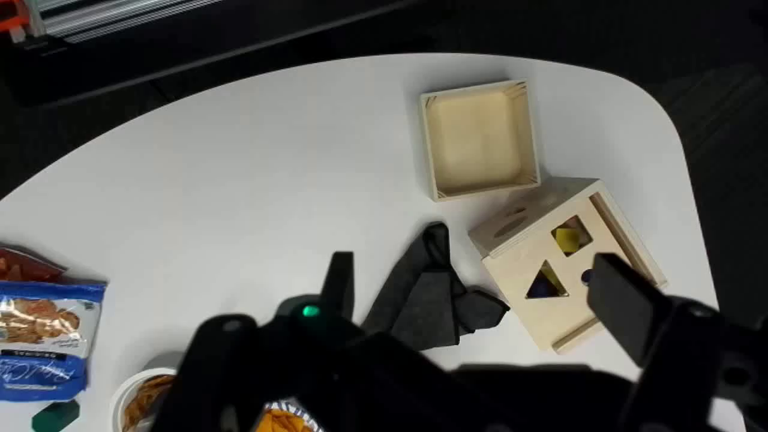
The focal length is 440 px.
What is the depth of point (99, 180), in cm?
60.5
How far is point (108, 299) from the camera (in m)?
0.62
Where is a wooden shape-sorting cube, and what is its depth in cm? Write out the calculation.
Location: (572, 201)
Edges: (506, 297), (625, 219)
Size in pixels = sqrt((625 - 506)^2 + (297 - 219)^2) = 142 px
True size: about 15.8 cm
Depth = focal length * true size / size in pixels = 440 * 15.8 / 142 = 49.0 cm
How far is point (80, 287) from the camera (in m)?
0.59
